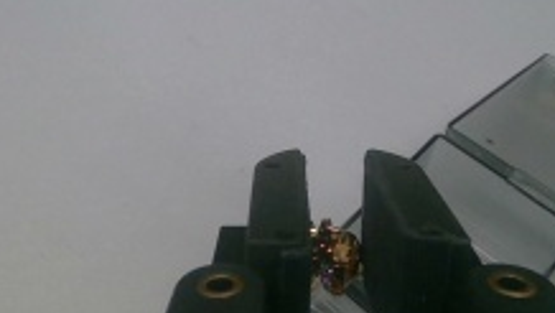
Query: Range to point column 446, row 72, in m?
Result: Somewhere near 0.297 m.
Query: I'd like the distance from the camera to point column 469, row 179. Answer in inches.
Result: It's 10.0 in away.
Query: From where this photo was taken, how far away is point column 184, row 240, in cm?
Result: The depth is 23.2 cm.
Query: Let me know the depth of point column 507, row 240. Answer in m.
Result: The camera is 0.234 m from point column 507, row 240.
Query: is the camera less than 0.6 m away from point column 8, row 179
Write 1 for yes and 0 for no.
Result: 1
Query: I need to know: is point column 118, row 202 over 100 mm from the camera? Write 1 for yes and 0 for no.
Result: 1
